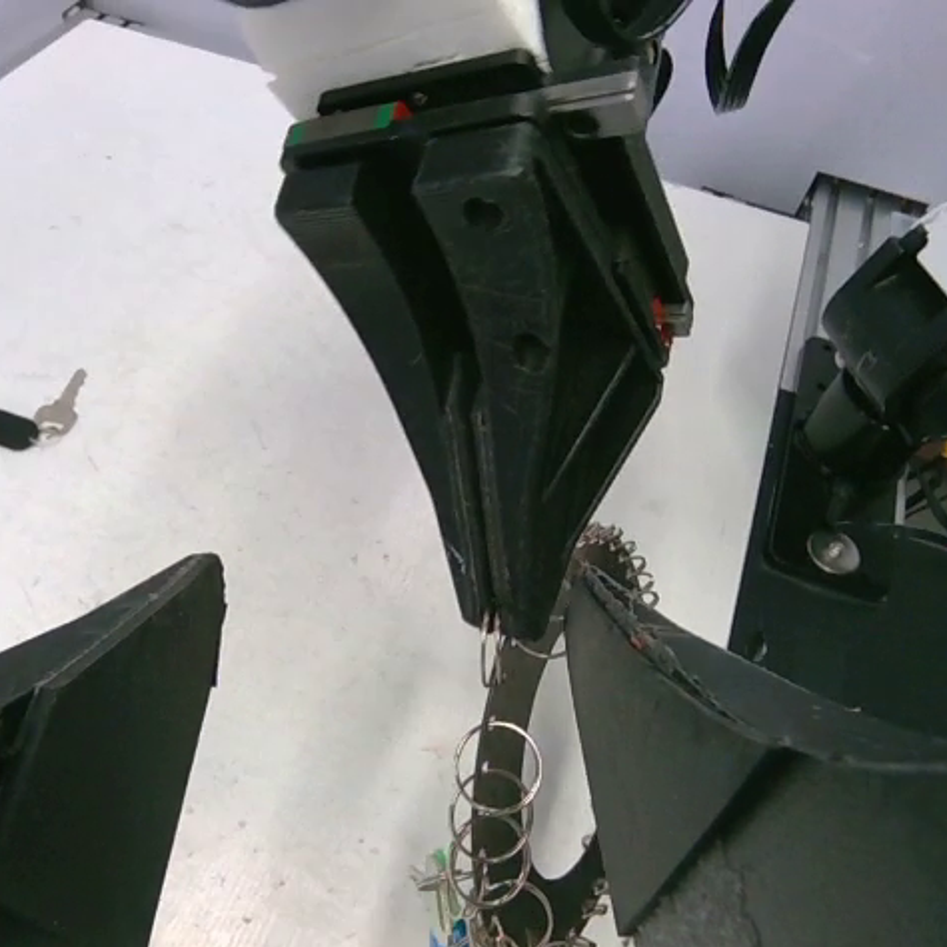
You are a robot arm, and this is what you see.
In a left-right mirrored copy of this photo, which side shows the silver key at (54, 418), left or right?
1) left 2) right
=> 2)
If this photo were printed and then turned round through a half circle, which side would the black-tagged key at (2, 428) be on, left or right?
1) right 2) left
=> 1)
